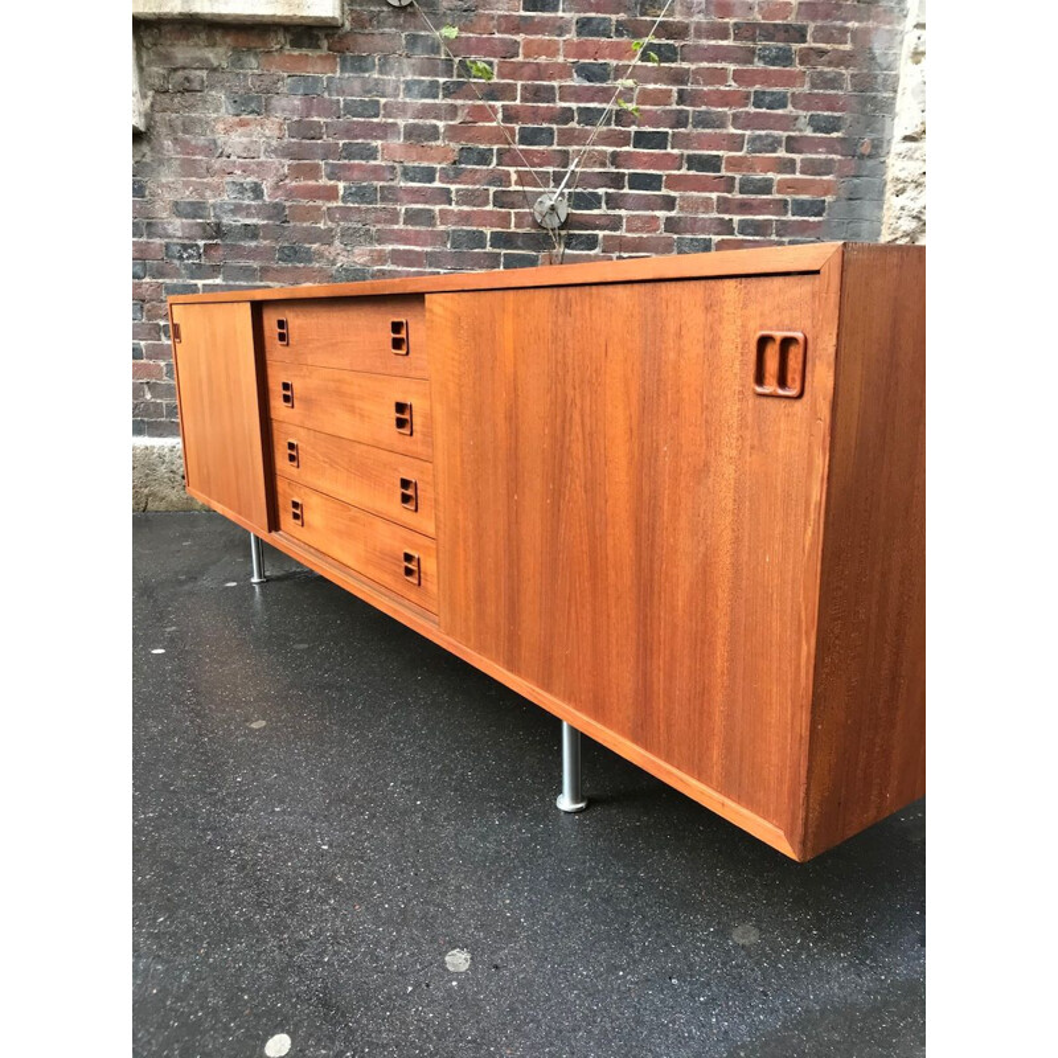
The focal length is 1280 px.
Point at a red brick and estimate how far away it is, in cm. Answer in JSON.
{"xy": [300, 62], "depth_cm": 395.7}
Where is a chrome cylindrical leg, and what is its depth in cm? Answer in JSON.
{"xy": [570, 771], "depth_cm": 216.0}
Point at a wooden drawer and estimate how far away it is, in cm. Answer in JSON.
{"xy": [349, 333], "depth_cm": 252.4}
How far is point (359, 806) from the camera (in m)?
2.203
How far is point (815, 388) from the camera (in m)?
1.522
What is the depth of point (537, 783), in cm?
227.2
